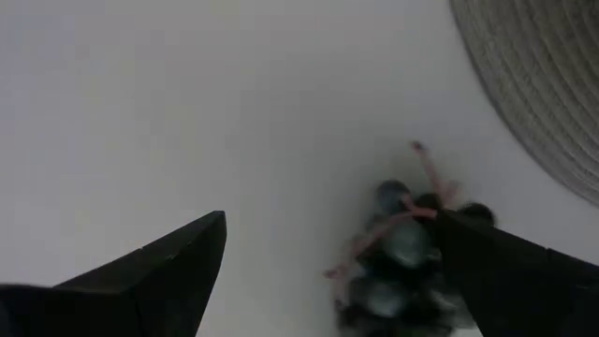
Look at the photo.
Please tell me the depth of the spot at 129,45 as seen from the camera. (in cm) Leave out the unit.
13.9
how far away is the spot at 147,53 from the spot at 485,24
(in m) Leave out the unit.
0.153
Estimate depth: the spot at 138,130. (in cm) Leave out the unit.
15.1
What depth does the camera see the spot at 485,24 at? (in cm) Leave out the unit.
13.1
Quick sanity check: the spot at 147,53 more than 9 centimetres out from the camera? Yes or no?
yes
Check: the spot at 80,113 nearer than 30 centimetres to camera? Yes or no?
yes
